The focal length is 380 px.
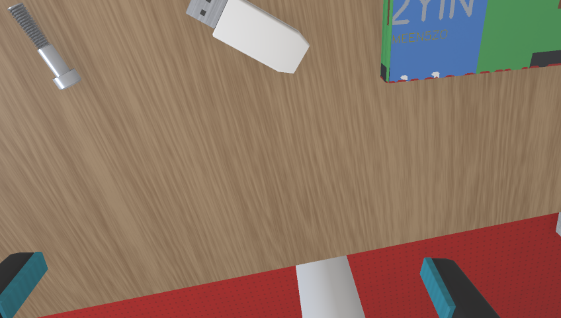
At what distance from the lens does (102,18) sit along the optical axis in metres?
0.146

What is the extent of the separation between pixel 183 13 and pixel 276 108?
5.4 cm

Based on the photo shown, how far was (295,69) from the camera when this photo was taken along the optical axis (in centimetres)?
15.3

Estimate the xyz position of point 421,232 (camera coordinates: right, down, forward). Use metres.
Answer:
(0.078, 0.040, 0.207)

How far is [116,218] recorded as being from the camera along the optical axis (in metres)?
0.191

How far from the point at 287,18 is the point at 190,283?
15.3 cm

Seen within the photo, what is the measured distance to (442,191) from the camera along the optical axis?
19.5 centimetres

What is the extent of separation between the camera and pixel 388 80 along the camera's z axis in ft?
0.511

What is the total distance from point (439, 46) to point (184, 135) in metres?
0.114

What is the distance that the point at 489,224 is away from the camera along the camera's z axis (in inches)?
8.16

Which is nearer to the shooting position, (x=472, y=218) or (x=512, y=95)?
(x=512, y=95)

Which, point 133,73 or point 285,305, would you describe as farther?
point 285,305

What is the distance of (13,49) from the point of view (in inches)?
5.86

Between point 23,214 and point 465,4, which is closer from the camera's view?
point 465,4

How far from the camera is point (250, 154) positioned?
177 mm

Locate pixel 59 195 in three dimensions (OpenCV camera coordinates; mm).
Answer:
(-107, 17, 182)

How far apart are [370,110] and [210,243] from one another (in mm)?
108
